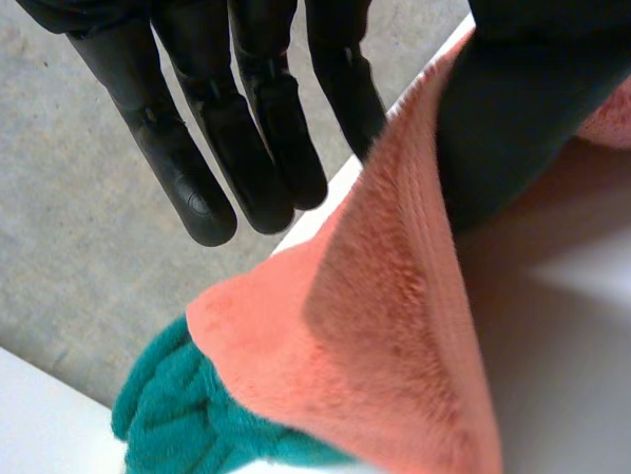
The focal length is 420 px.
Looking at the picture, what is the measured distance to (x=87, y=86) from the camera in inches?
21.01

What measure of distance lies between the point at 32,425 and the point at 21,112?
1.236 feet

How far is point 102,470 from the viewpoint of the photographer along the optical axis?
484 mm

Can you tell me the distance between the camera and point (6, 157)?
523 millimetres

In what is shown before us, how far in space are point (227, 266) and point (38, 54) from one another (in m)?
0.356

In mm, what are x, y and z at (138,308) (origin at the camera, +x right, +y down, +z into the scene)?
(-249, 101, 585)

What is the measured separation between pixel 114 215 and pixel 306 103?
0.309 metres

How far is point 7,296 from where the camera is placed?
0.544 metres

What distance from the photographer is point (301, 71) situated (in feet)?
1.953

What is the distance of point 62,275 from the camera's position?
0.556m

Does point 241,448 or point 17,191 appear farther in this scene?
point 17,191

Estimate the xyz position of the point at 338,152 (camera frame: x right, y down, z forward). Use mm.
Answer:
(34, -127, 623)

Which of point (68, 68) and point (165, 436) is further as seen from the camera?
point (68, 68)

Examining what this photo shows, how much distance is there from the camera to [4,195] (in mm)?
528

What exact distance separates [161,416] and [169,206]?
0.362 m

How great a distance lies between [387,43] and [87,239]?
0.511 m

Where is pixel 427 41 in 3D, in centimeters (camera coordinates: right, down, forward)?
(17.3, -30.1, 63.4)

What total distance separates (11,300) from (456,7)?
764 millimetres

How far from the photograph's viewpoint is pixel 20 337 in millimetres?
554

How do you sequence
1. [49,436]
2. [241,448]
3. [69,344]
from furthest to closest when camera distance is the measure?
[69,344] > [49,436] > [241,448]

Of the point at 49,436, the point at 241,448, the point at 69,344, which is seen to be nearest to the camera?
the point at 241,448

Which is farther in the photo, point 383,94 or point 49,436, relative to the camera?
point 383,94

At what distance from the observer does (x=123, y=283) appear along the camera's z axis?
57.6 cm
